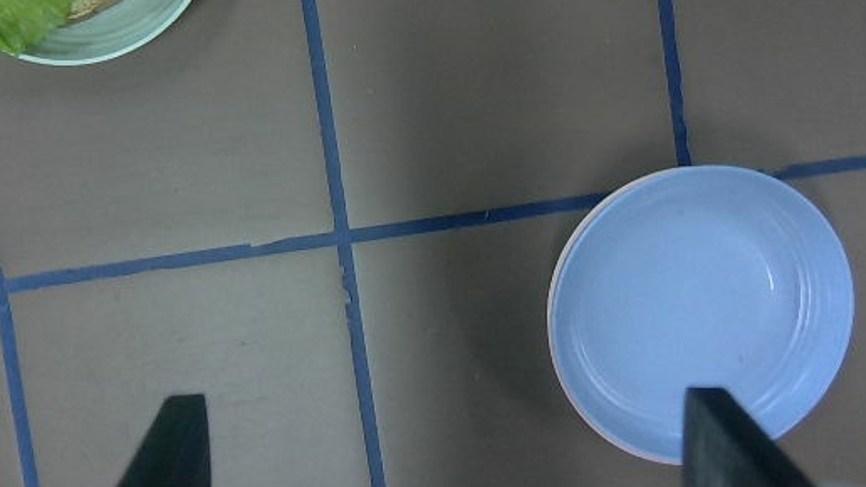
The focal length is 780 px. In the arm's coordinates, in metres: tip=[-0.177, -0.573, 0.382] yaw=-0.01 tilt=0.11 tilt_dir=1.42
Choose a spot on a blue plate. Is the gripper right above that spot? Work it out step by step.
Blue plate: pixel (705, 276)
Spot straight below the gripper: (395, 211)
Offset right in the image ≈ 0.212 m
Offset up in the image ≈ -0.049 m
Image right, in the arm's axes = (cos(yaw), sin(yaw)) = (cos(-0.01), sin(-0.01)) = (1.000, -0.010)
Image up, in the arm's axes = (-sin(yaw), cos(yaw)) = (0.010, 1.000)
Move = offset right × image right + offset up × image up = 0.212 × (1.000, -0.010) + (-0.049) × (0.010, 1.000) = (0.212, -0.051) m
New position = tip + move = (-0.177, -0.573) + (0.212, -0.051) = (0.035, -0.624) m
Length of the move = √(0.212² + (-0.051)²) = 0.218 m
Lined up (within 0.02 m)? 0.218 ≥ 0.02, so no
